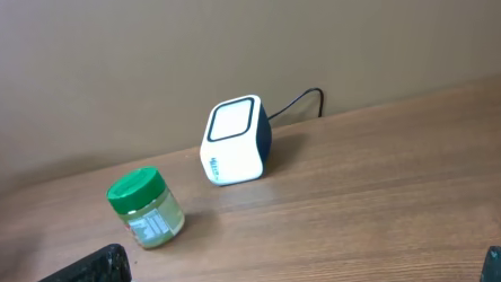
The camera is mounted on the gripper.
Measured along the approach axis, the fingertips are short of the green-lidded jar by 0.28 m.
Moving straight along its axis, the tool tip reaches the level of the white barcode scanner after 0.40 m.
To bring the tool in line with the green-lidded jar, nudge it left.
